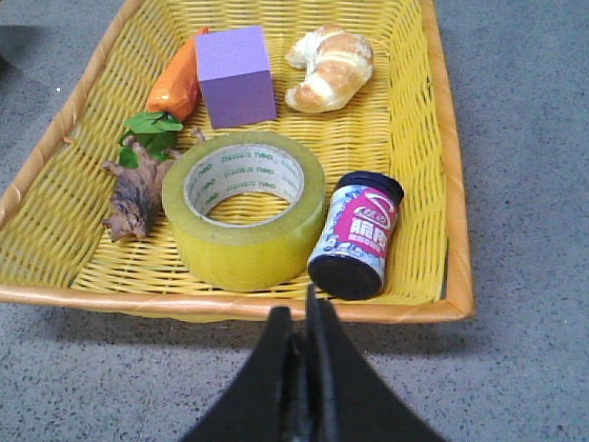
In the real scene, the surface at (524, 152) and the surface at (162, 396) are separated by 34.1 cm, point to point.
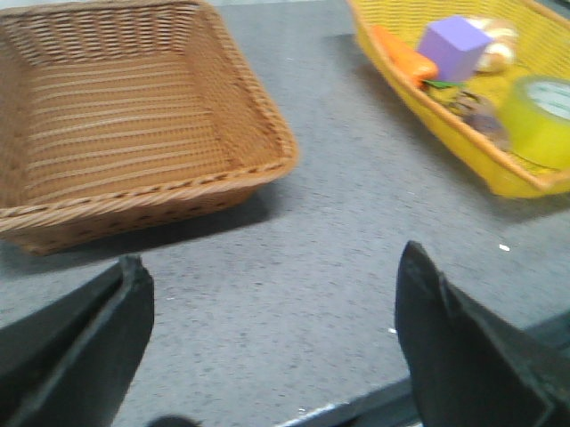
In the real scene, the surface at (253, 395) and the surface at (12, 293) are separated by 18.0 cm, point to point.
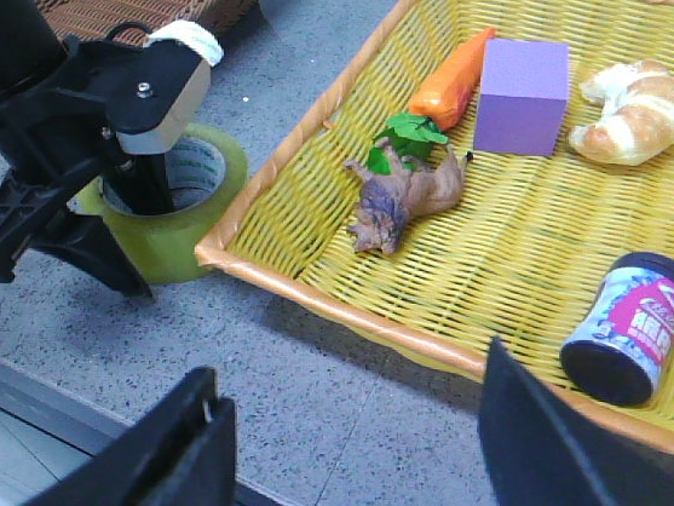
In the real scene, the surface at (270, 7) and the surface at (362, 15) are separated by 9.9 cm, point to point.
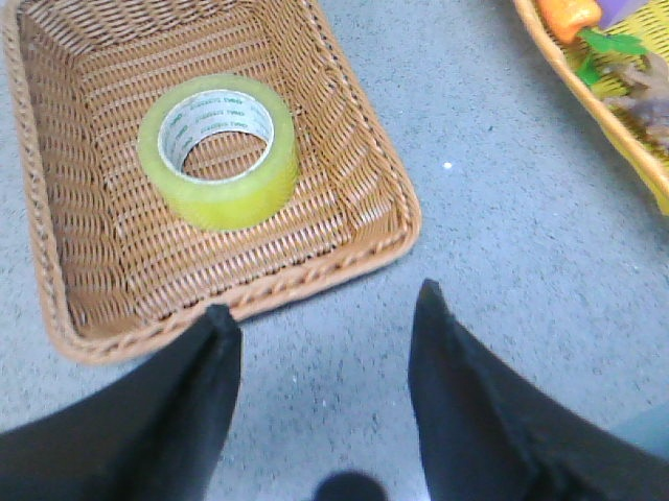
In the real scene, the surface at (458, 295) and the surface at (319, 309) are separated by 10.2 cm, point to point.
